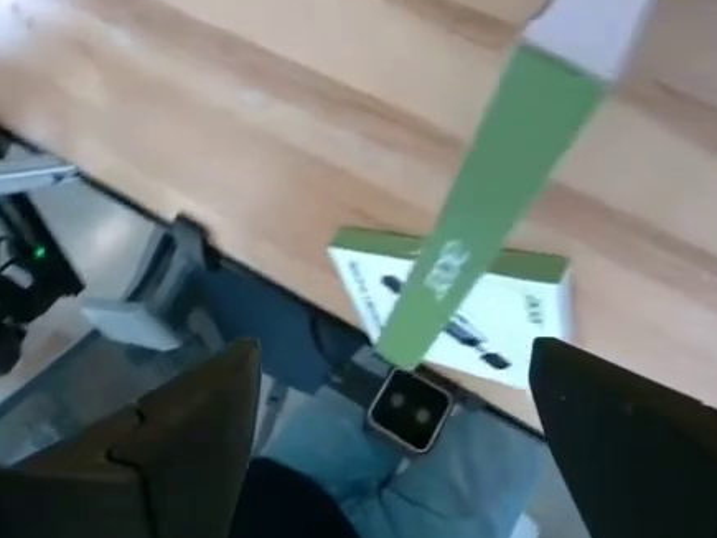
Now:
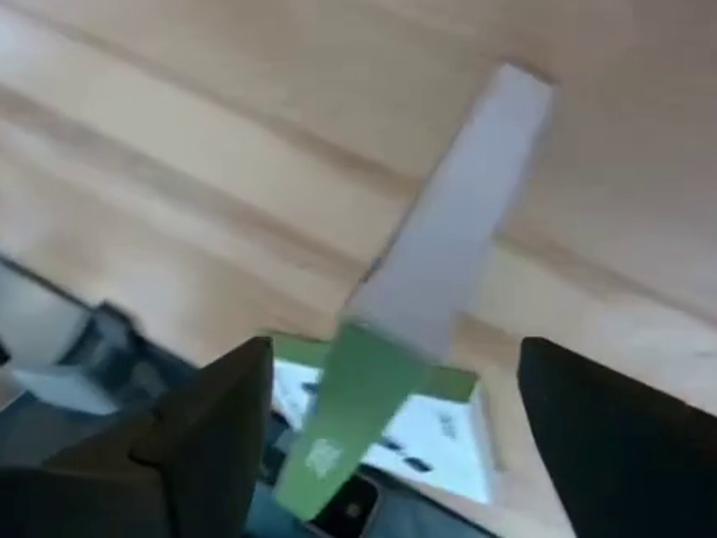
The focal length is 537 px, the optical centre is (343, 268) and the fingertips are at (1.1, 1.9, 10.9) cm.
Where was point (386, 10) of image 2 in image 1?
out of view
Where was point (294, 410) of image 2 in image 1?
[372, 312]
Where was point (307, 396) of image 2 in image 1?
[388, 295]
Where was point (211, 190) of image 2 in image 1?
[305, 72]
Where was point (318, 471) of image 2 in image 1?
[438, 288]
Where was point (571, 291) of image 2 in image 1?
[682, 145]
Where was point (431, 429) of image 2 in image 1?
[516, 316]
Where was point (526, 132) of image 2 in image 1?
out of view
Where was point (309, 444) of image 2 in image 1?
[432, 256]
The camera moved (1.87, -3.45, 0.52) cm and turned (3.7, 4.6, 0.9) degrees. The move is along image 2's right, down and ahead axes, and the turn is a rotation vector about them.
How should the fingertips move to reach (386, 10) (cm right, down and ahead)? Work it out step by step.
Same point in image 1: out of view, so can't triangulate
Depth ≈ 13.1 cm
Right of the camera = (x - centre x) * depth / focal length = (386 - 343) * 13.1 / 537 = 1.0 cm
Down from the camera = (y - centre y) * depth / focal length = (10 - 268) * 13.1 / 537 = -6.3 cm
Offset = (right, down, depth) - fingertips = (1.0, -6.3, 13.1) - (1.1, 1.9, 10.9) = (-0.1, -8.2, 2.2) cm
Is that point where the fingertips would close? no
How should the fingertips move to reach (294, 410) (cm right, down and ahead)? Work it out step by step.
Same point in image 1: (372, 312)
Lens distortion: small
With the camera's turn undone = (372, 312) rotated by (-3.7, -4.6, -0.9) degrees = (330, 347)
Parallax in y = 347 - 410 = -63 px
Pixels from centre = 347 - 268 = 79 px
Depth = (focal length * move down - pixels from centre * move ahead) / parallax = (537 * (-3.45) - 79 * 0.52) / (-63) = (-1852.65 - 41.08) / (-63) = -1893.73 / (-63) = 30.1 cm
Right of the camera = (x - centre x) * depth / focal length = (294 - 343) * 30.1 / 537 = -2.7 cm
Down from the camera = (y - centre y) * depth / focal length = (410 - 268) * 30.1 / 537 = 8.0 cm
Offset = (right, down, depth) - fingertips = (-2.7, 8.0, 30.1) - (1.1, 1.9, 10.9) = (-3.8, 6.1, 19.2) cm
Is that point where the fingertips would close? no
